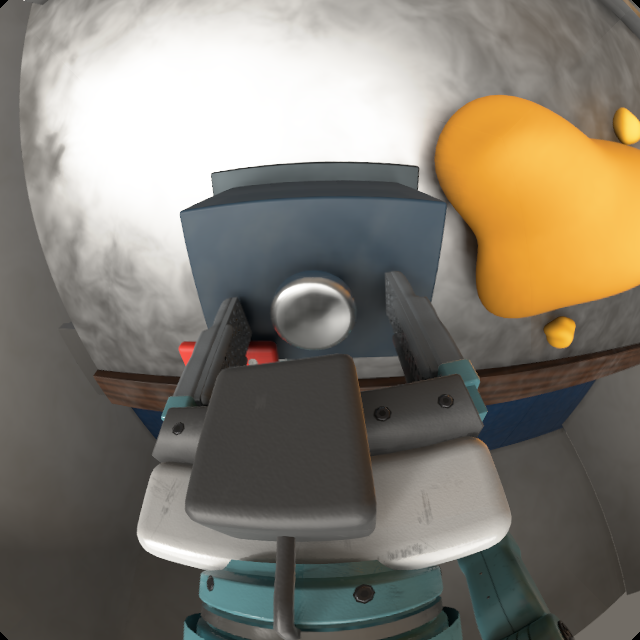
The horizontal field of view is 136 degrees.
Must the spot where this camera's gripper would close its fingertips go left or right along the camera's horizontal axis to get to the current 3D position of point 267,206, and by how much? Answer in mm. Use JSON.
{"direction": "left", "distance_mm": 24}

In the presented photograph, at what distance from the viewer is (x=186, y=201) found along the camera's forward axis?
0.239 meters

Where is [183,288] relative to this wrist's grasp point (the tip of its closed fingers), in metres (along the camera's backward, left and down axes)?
(-0.139, 0.162, -0.029)

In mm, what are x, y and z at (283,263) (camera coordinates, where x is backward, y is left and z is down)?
(-148, 20, -32)

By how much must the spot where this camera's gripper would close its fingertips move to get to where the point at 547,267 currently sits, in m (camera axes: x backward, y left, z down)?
(-0.008, -0.194, -0.035)

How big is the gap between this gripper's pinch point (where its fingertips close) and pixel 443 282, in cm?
20.5

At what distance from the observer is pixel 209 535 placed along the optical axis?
4.4 cm

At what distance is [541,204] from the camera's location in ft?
0.447

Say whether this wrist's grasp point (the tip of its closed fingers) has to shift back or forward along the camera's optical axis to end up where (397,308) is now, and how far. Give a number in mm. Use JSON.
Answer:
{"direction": "back", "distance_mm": 39}

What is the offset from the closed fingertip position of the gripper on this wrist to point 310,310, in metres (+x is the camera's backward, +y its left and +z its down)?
(0.028, 0.001, 0.005)

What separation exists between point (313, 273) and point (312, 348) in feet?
0.135

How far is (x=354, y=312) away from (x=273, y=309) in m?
0.040

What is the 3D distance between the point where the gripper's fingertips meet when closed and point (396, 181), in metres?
0.146

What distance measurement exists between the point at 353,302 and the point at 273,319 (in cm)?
4.1

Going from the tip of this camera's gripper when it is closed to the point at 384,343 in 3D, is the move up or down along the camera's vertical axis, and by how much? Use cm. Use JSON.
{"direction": "down", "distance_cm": 2.6}

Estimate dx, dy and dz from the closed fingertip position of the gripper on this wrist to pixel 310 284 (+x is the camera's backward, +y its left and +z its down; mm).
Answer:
(36, 1, -7)

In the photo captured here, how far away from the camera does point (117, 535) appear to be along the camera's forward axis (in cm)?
112.9

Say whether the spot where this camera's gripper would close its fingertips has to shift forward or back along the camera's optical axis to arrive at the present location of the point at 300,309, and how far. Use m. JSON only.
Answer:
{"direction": "back", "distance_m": 0.028}

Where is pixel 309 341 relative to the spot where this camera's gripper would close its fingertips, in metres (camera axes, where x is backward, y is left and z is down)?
(0.017, 0.002, 0.021)

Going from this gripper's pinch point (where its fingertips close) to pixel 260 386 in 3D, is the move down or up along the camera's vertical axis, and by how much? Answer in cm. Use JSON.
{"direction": "down", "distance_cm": 2.3}
